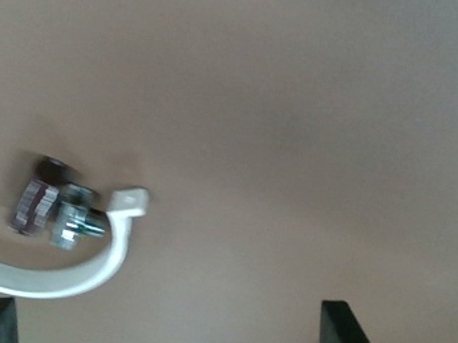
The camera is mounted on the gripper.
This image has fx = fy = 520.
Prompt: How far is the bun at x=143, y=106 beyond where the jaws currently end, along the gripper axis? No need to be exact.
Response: Not found.

Prompt: how far left-right is the white curved clamp at x=37, y=273 relative to the hand
No need to be exact.
Response: Left 0.14 metres.

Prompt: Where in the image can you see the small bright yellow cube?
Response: No small bright yellow cube in this image.

